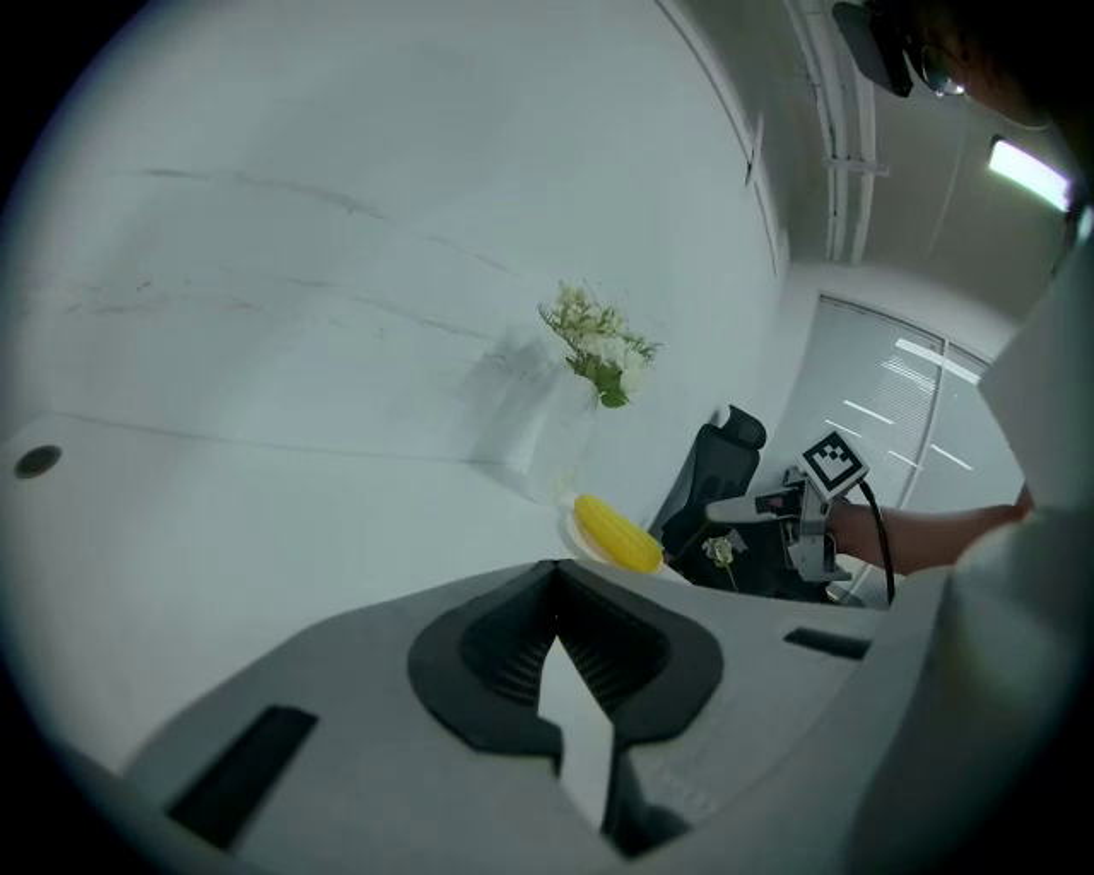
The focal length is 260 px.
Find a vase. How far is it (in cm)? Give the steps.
Location: (568, 417)
Opposite edges: (537, 431), (584, 445)
Size in the image = √((584 - 537)² + (445 - 431)²) = 49 px
Physical size ≈ 7.5 cm
Distance from the camera = focal length × physical size / size in the image = 260 × 7.5 / 49 = 39.8 cm
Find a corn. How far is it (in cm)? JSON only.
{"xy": [624, 542], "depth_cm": 31.0}
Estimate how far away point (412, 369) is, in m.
0.33
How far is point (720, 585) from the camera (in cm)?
99.8
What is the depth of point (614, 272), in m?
0.47
